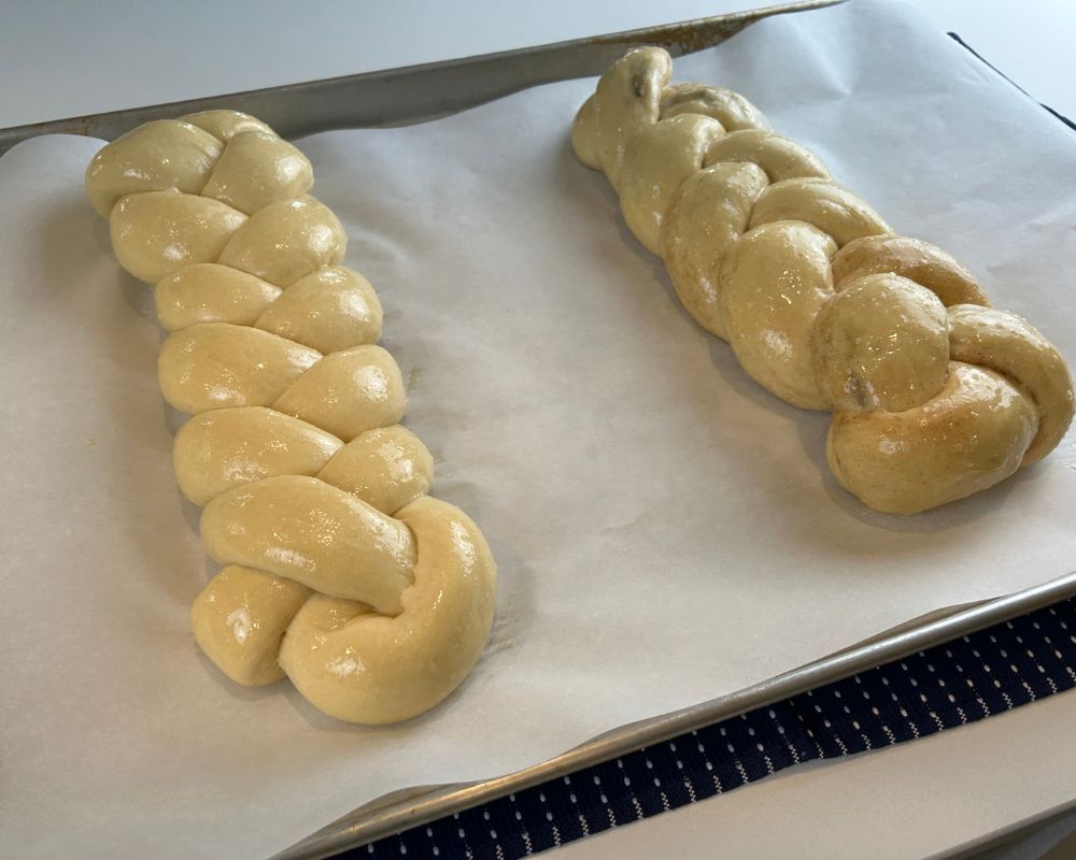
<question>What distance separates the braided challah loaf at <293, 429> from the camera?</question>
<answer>Around 58.8 cm</answer>
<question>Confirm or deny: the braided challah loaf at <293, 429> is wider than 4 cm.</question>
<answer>Yes</answer>
